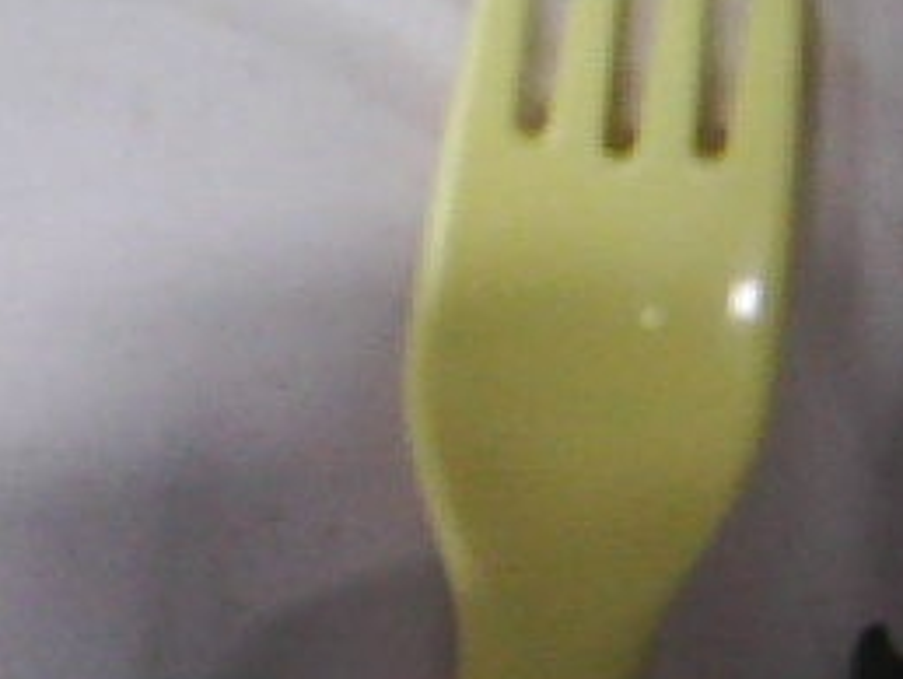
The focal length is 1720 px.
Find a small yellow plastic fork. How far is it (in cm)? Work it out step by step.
Location: (607, 250)
Opposite edges: (425, 484), (720, 519)
Size in pixels = √((720 − 425)² + (519 − 484)²) = 297 px
Real size ≈ 2.1 cm
Depth = focal length × real size ÷ size in pixels = 1720 × 2.1 ÷ 297 = 12.2 cm
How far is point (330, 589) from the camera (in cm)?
13.1
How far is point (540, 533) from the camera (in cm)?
12.0
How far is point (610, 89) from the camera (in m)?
0.12
